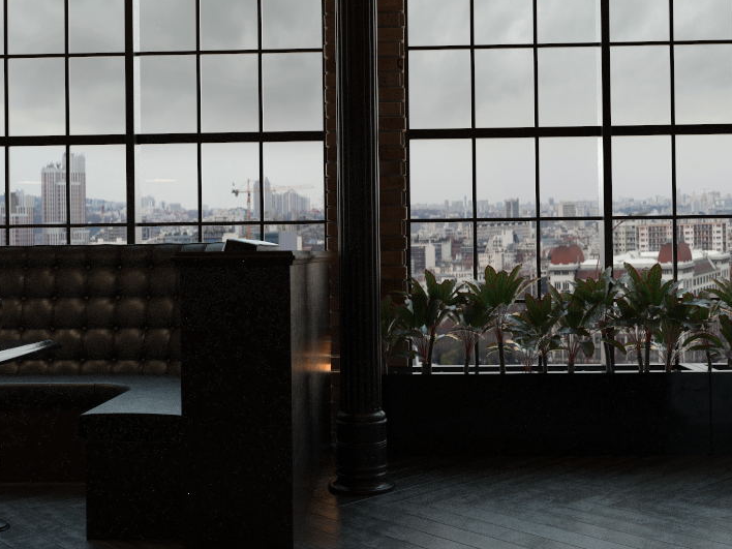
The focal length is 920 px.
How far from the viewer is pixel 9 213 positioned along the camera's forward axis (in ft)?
19.0

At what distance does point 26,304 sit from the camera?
5172 mm

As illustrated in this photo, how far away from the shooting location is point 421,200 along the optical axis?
5686mm

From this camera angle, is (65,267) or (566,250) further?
(566,250)

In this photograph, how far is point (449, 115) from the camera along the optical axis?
5668 mm

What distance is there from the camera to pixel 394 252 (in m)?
5.49

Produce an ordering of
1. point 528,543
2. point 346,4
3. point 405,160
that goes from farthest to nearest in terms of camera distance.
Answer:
point 405,160 → point 346,4 → point 528,543

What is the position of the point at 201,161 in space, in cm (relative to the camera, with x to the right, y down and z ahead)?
(-103, -71, 572)

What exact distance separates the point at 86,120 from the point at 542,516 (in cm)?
369

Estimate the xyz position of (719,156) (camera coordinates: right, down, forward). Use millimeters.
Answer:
(2171, -726, 5610)

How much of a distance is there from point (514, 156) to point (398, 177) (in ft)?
2.49

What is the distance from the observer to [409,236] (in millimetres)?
5610

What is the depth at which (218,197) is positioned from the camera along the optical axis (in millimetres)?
5734

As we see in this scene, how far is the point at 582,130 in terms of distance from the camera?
5620 millimetres

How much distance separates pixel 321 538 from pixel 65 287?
2319mm

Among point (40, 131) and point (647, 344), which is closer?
point (647, 344)

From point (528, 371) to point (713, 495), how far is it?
136cm

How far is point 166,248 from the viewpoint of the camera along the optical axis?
203 inches

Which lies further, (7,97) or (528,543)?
(7,97)

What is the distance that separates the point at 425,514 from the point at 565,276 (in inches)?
85.3

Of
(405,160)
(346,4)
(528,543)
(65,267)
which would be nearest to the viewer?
(528,543)

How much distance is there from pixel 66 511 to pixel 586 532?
7.45 ft

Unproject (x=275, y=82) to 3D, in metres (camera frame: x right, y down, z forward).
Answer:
(-0.57, -1.20, 5.70)
